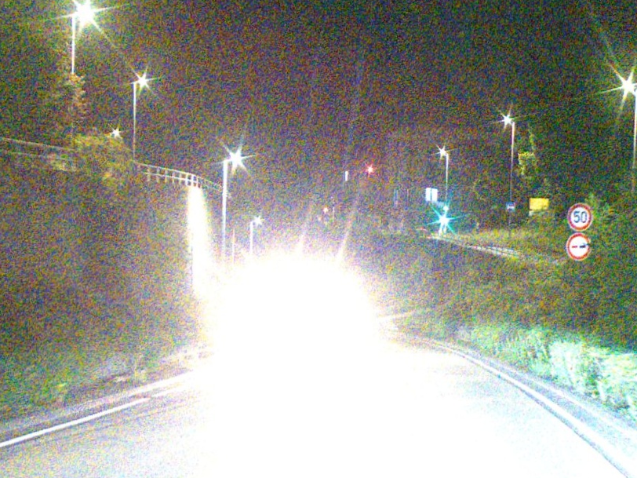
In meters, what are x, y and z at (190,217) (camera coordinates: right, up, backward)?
(-4.02, 0.62, -41.61)

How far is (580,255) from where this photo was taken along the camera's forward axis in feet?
91.4

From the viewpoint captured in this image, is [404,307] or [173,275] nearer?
[173,275]

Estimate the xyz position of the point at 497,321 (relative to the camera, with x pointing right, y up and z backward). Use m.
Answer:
(5.70, -2.49, -39.99)

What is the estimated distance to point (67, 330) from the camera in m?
20.3

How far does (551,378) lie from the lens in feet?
81.0

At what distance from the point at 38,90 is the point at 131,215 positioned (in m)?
22.7

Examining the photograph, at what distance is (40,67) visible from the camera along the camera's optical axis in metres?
48.8

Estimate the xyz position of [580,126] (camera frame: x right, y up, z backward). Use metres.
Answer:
(15.03, 6.21, -71.88)

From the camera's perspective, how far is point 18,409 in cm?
1729

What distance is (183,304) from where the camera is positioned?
3451 cm

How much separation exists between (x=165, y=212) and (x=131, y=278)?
8898mm

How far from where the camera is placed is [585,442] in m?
14.3

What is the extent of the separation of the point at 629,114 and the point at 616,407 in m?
57.7

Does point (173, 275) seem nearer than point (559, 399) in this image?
No

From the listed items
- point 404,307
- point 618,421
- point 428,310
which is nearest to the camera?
point 618,421

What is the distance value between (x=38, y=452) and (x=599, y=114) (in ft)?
221

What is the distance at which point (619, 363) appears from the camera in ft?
62.9

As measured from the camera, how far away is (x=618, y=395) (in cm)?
1877

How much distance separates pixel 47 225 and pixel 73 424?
7846mm

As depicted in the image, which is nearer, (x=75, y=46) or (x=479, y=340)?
(x=479, y=340)

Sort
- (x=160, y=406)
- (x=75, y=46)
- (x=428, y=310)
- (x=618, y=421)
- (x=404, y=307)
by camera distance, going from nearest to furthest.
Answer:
(x=618, y=421) → (x=160, y=406) → (x=75, y=46) → (x=428, y=310) → (x=404, y=307)

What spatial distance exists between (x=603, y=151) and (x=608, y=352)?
53.9 meters
